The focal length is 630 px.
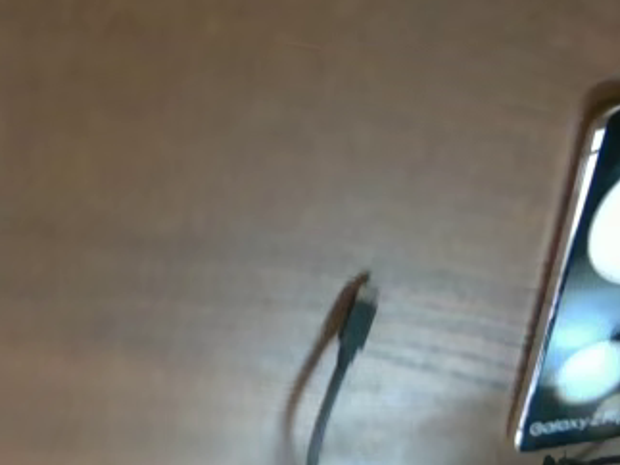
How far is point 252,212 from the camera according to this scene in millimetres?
220

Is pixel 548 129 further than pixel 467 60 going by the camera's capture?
Yes

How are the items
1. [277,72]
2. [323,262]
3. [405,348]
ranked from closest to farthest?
[277,72]
[323,262]
[405,348]

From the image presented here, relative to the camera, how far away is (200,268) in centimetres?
22.2

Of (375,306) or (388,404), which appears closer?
(375,306)

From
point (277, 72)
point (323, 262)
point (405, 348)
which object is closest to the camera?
point (277, 72)

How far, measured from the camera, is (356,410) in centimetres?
26.8

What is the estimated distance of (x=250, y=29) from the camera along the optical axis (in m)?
0.197

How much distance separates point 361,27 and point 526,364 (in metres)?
0.170

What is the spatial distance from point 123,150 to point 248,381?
104mm

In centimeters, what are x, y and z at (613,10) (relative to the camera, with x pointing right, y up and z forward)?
(10.6, 7.8, 23.2)

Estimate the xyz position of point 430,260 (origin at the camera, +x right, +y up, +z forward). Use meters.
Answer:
(0.047, -0.011, 0.250)

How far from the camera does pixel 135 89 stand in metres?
0.193

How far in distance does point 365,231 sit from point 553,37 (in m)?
0.094

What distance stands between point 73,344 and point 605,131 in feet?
0.699

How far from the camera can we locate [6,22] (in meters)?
0.175

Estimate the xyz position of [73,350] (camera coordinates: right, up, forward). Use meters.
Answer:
(-0.086, -0.043, 0.219)

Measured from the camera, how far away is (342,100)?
0.215m

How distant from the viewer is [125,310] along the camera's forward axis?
219mm

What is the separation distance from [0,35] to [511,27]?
0.543 feet

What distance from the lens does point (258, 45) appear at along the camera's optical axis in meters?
0.199

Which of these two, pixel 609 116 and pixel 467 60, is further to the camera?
pixel 609 116

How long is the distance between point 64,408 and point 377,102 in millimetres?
160
